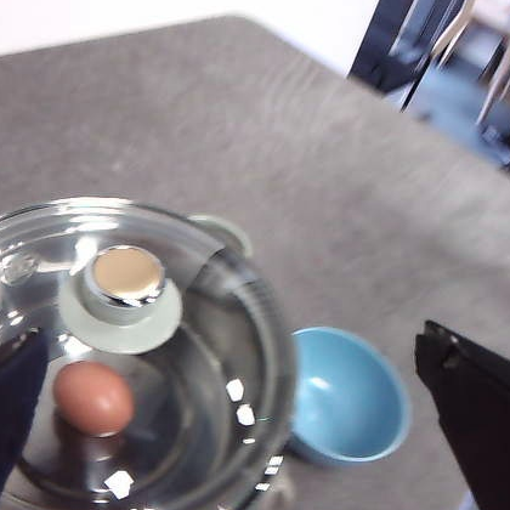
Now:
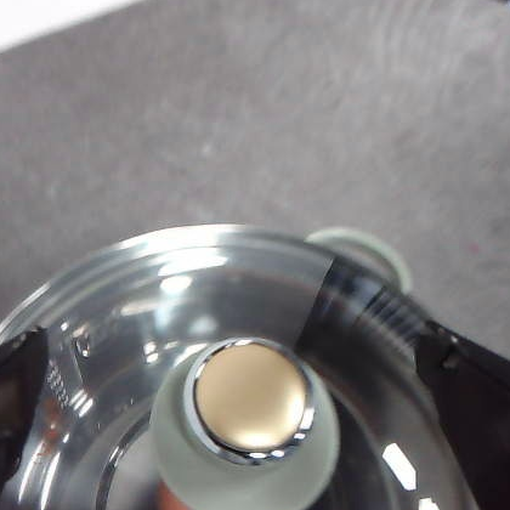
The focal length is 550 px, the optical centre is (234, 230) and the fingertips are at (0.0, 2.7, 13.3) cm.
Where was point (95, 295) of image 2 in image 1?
[23, 237]
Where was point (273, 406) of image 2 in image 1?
[139, 283]
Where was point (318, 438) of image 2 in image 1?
[166, 312]
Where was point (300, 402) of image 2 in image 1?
[155, 284]
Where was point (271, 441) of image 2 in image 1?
[136, 297]
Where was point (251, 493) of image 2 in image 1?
[123, 333]
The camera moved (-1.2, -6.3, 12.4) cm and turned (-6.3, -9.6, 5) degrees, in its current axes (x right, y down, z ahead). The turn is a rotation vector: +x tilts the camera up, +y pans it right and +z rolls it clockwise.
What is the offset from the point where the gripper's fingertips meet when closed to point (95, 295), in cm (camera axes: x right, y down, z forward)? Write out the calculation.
In image 1: (23, 237)
Lens distortion: small
Corrected for the turn = (23, 237) rotated by (6.3, 9.6, -5) degrees = (121, 191)
Disparity in y = 191 − 295 = -104 px
Pixels from centre = 191 − 230 = -39 px
Depth = (focal length × move down − pixels from centre × move ahead) ÷ disparity = (550 × (-6.3) − (-39) × 12.4) ÷ (-104) = (-3465 − (-483.6)) ÷ (-104) = -2981.4 ÷ (-104) = 28.7 cm
Right of the camera = (x − centre x) × depth ÷ focal length = (95 − 234) × 28.7 ÷ 550 = -7.3 cm
Down from the camera = (y − centre y) × depth ÷ focal length = (295 − 230) × 28.7 ÷ 550 = 3.4 cm
From the fingertips = (right, down, depth) − fingertips = (-7.3, 3.4, 28.7) − (0.0, 2.7, 13.3) = (-7.3, 0.7, 15.4) cm
Between the fingers? no
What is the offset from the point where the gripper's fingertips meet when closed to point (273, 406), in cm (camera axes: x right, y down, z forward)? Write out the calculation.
In image 1: (139, 283)
Lens distortion: small
Corrected for the turn = (139, 283) rotated by (6.3, 9.6, -5) degrees = (235, 226)
Disparity in y = 226 − 406 = -180 px
Pixels from centre = 226 − 230 = -4 px
Depth = (focal length × move down − pixels from centre × move ahead) ÷ disparity = (550 × (-6.3) − (-4) × 12.4) ÷ (-180) = (-3465 − (-49.6)) ÷ (-180) = -3415.4 ÷ (-180) = 19.0 cm
Right of the camera = (x − centre x) × depth ÷ focal length = (273 − 234) × 19.0 ÷ 550 = 1.3 cm
Down from the camera = (y − centre y) × depth ÷ focal length = (406 − 230) × 19.0 ÷ 550 = 6.1 cm
From the fingertips = (right, down, depth) − fingertips = (1.3, 6.1, 19.0) − (0.0, 2.7, 13.3) = (1.3, 3.4, 5.7) cm
Between the fingers? no
